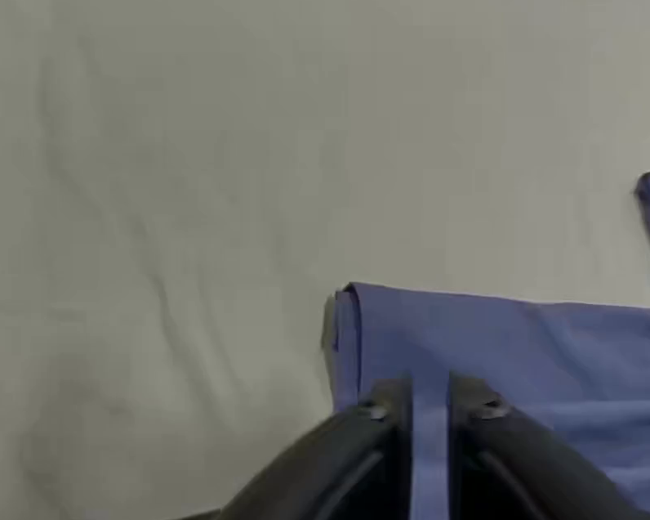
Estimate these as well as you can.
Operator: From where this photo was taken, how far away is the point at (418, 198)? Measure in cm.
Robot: The depth is 25.7 centimetres.
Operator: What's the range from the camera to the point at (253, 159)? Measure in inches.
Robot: Roughly 10.0 inches.
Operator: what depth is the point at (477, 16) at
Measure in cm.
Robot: It's roughly 36.1 centimetres from the lens.
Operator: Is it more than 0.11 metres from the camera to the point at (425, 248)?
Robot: yes
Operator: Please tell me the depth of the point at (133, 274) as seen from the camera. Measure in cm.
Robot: Roughly 21.3 centimetres from the viewpoint.
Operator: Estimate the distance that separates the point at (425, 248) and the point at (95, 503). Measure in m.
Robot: About 0.201 metres.
